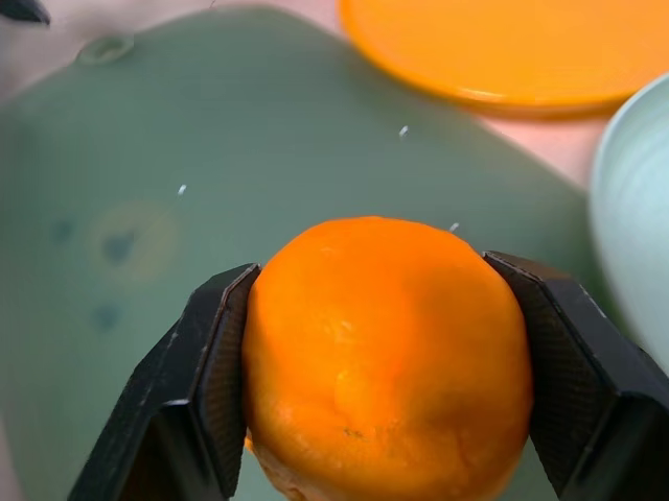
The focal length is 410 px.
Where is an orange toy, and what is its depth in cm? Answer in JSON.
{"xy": [389, 378], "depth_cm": 6.4}
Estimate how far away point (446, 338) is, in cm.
6.7
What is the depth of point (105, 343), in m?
0.145
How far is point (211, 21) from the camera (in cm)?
26.5
